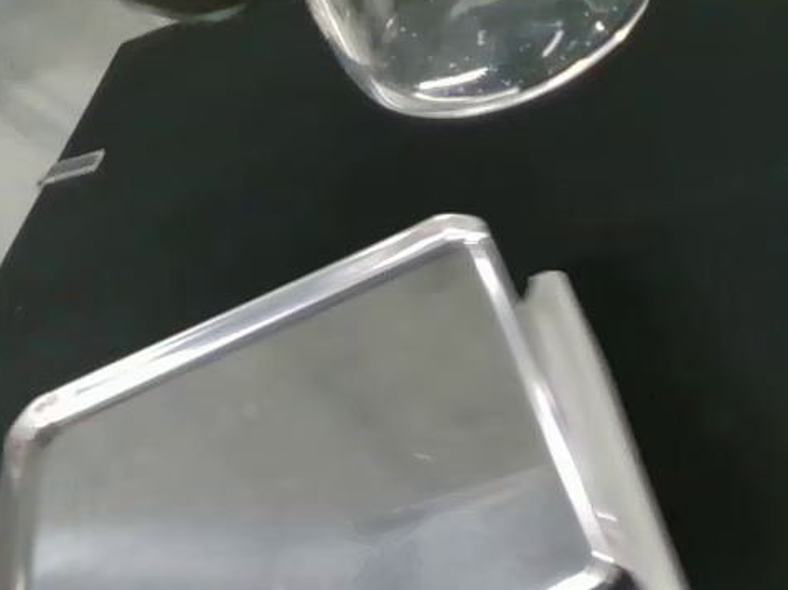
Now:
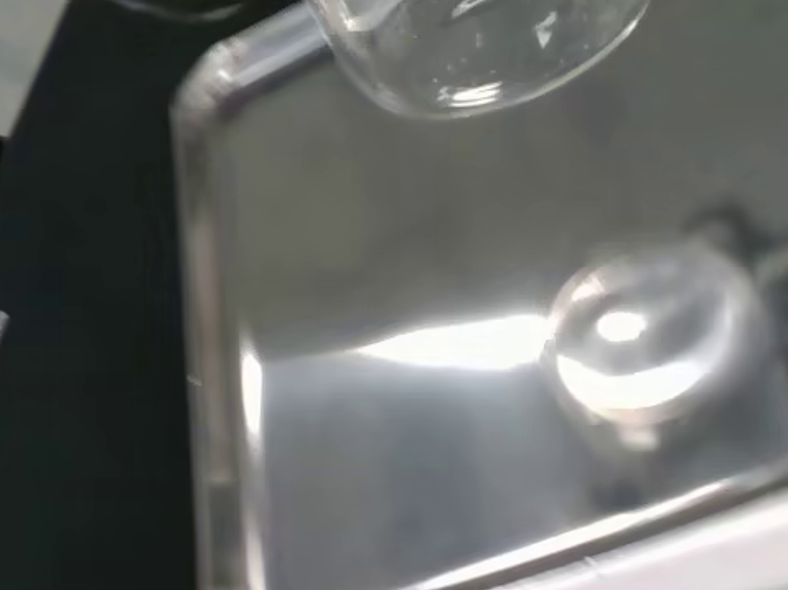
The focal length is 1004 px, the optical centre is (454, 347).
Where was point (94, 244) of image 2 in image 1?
out of view
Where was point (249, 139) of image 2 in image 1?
[63, 456]
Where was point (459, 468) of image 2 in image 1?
out of view
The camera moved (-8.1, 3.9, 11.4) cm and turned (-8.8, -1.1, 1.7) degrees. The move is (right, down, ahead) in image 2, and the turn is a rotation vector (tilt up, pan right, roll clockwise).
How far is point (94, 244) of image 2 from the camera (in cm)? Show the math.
Same point in image 1: out of view, so can't triangulate
Depth by eye ~ 35.7 cm
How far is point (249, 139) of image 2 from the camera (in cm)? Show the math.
Same point in image 1: (63, 456)
Lens distortion: small
Corrected for the turn = (63, 456) rotated by (8.8, 1.1, -1.7) degrees = (88, 312)
Parallax in y = 312 - 139 = 173 px
Pixels from centre = 312 - 347 = -35 px
Depth = (focal length * move down - pixels from centre * move ahead) / parallax = (1004 * 3.9 - (-35) * 11.4) / 173 = (3915.6 - (-399)) / 173 = 4314.6 / 173 = 24.9 cm
